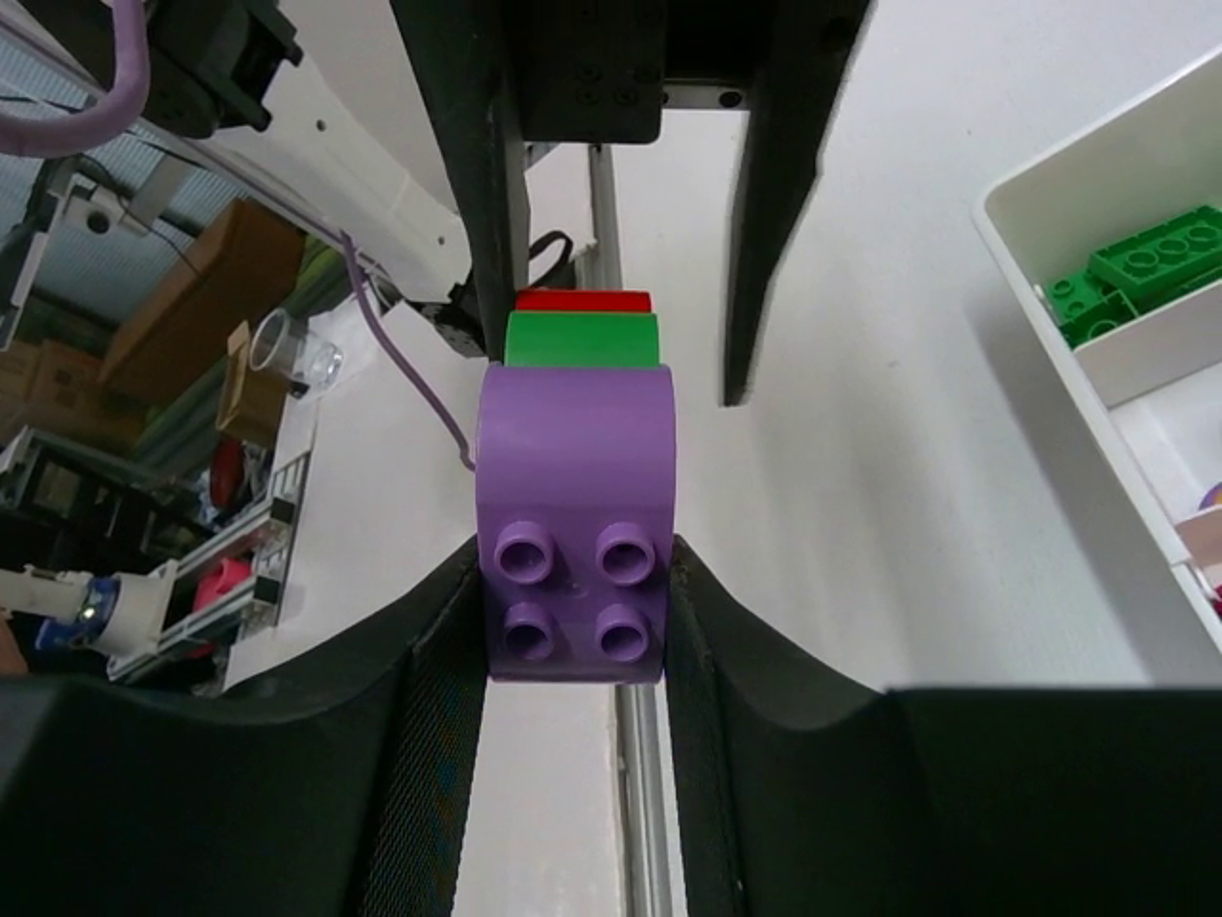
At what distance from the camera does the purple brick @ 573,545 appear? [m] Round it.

about 0.12m

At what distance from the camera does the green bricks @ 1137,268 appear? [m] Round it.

about 0.35m

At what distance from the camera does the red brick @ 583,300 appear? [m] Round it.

about 0.17m

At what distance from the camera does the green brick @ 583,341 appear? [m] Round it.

about 0.15m

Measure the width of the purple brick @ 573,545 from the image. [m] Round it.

about 0.03m

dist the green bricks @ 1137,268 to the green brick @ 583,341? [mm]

about 335mm

